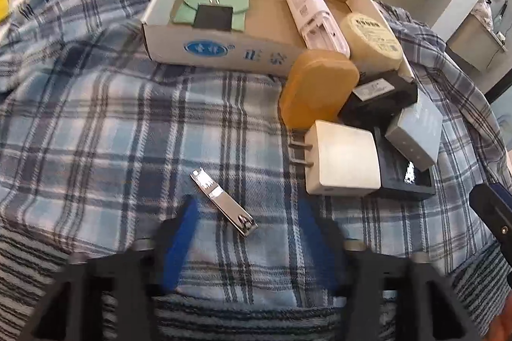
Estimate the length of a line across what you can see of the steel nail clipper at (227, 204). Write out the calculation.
Real span ≈ 4.9 cm
Endpoints: (196, 170), (251, 231)
Apparent span = √((251 - 196)² + (231 - 170)²) = 82 px
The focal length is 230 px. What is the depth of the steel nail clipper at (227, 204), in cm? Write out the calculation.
Distance from the camera = focal length × real span / apparent span = 230 × 4.9 / 82 = 13.7 cm
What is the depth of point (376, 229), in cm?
14.3
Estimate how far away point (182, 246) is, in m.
0.085
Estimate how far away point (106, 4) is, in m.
0.188
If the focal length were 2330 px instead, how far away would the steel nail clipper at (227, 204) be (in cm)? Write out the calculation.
Distance from the camera = focal length × real span / apparent span = 2330 × 4.9 / 82 = 139.2 cm
